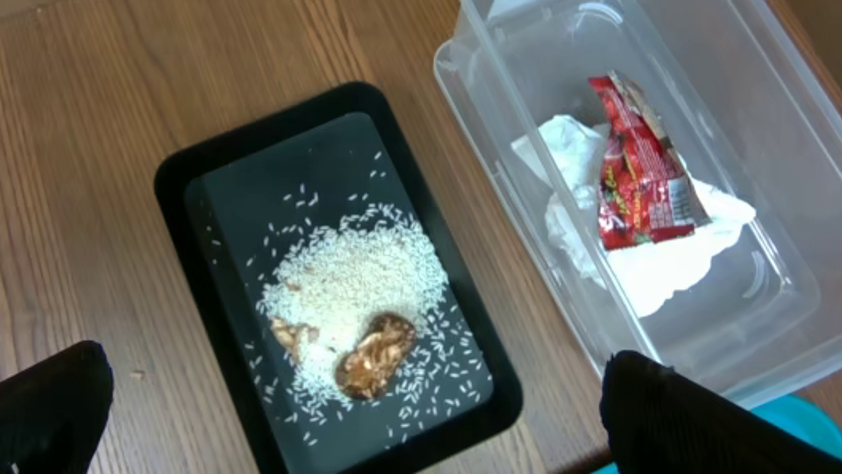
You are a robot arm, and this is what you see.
Image-space vertical direction needed to move the brown food scrap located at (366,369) onto the red wrapper: up or down?
Up.
To bring the red wrapper to the brown food scrap, should the robot move it toward the left or the right side of the image?
Left.
The red wrapper is where the black tray located at (320,145) has to end up. Which way does it move, left or right?
Right.
Judging by the image, which way, down or up, should the brown food scrap go to reach the black tray located at (320,145)?
Up.
is a 2 cm opening between the fingers too small for the brown food scrap?
Yes.
